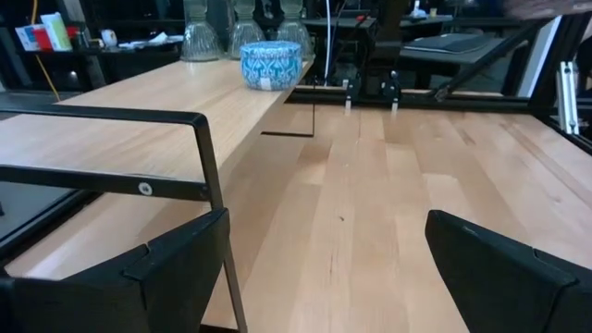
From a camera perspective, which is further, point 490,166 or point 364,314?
point 490,166

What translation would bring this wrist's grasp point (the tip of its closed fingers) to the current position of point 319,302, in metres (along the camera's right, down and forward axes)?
(0.008, 0.097, 0.153)

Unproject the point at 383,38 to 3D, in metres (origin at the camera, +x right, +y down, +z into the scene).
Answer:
(0.177, -0.274, 0.622)

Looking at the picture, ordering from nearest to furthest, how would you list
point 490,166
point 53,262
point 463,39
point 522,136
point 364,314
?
point 364,314 → point 53,262 → point 490,166 → point 522,136 → point 463,39

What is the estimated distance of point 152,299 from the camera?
62mm

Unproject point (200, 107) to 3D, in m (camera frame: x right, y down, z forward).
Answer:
(-0.087, -0.055, 0.264)

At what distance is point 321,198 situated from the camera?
39.8cm

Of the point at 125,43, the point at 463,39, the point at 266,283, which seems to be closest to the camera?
the point at 266,283

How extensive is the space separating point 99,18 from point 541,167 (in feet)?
10.059

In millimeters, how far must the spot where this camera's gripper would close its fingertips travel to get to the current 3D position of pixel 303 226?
245

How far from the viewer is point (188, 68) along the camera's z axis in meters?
0.421

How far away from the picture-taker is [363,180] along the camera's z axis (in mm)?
435

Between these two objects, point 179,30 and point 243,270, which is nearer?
point 243,270

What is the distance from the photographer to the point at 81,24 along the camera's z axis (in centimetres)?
221.5

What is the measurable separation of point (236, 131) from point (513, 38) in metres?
0.684

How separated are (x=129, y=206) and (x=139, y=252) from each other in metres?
0.364

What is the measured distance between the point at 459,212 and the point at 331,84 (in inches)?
22.11

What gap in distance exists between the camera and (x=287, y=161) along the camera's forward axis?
0.489m

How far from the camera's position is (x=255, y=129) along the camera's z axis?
0.230 metres

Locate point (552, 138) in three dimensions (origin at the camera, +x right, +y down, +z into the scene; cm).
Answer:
(48.6, -6.0, 56.7)

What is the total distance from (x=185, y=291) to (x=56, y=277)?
30.4 centimetres

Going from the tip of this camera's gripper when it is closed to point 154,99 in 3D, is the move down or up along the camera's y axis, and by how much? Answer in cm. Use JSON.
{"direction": "up", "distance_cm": 8.8}

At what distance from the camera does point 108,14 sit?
242.7cm

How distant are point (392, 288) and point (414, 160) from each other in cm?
26.8

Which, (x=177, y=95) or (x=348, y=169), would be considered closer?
(x=177, y=95)

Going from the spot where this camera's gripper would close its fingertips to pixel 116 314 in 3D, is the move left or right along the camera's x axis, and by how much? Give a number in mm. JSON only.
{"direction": "left", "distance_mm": 42}

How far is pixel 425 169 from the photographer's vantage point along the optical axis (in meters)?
0.463
